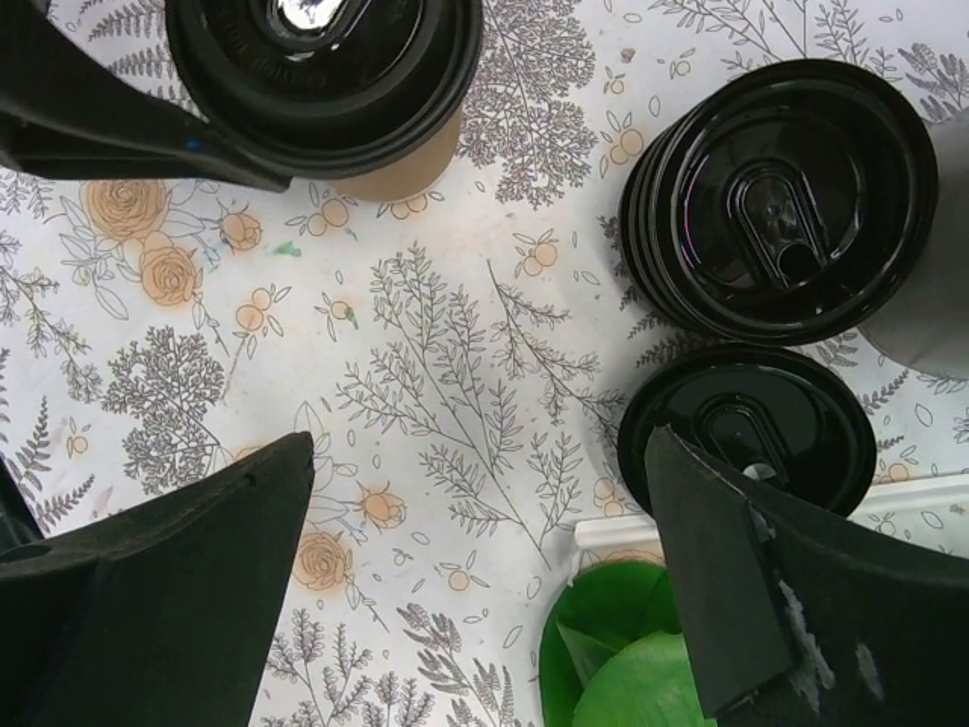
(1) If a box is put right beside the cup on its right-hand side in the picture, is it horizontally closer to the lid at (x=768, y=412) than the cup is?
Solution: Yes.
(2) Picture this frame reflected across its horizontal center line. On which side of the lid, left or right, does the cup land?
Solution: Left.
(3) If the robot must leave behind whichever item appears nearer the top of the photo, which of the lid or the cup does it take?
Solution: The lid.
